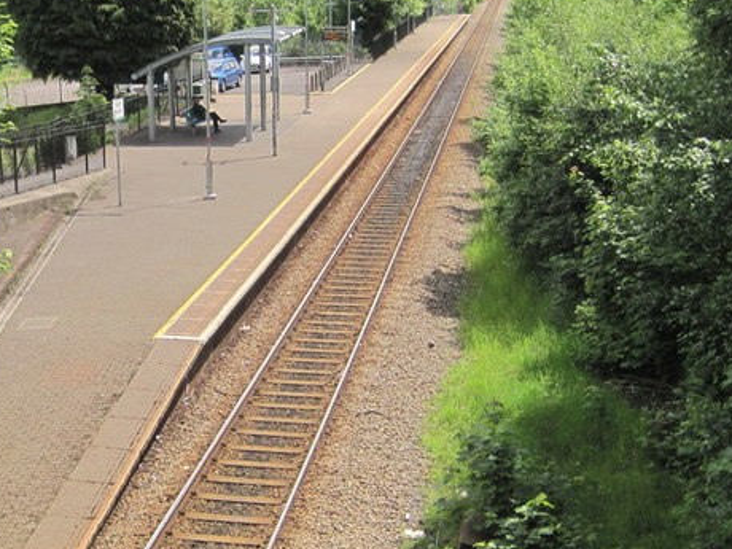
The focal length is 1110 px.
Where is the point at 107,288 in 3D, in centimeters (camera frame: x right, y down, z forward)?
(-483, 27, 2051)

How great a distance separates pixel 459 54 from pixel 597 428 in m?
55.2

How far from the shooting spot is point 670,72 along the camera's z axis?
13279mm

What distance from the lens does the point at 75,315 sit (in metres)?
19.0

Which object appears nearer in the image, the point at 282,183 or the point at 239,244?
the point at 239,244

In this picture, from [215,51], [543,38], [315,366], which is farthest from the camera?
[215,51]

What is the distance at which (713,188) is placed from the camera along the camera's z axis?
907 cm

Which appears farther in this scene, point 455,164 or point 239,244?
point 455,164

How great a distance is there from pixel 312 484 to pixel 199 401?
3.16 m

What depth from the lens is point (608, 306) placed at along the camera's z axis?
54.9 feet

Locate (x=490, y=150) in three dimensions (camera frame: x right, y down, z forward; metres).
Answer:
(2.89, -2.89, 26.00)

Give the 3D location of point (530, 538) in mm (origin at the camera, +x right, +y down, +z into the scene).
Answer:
(1412, 2274, 9743)

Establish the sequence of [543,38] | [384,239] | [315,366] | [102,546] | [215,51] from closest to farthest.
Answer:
[102,546] < [315,366] < [384,239] < [543,38] < [215,51]

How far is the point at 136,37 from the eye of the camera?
39307 mm

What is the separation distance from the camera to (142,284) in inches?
817

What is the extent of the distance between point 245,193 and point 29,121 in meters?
16.0

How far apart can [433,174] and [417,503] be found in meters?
20.3

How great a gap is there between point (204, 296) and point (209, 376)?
2.87 m

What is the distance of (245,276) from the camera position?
68.9 ft

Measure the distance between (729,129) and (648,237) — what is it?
1.24 m

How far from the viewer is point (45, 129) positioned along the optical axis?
30450 millimetres

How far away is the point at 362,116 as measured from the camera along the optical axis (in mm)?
42143

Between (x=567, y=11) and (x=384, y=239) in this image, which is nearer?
(x=384, y=239)
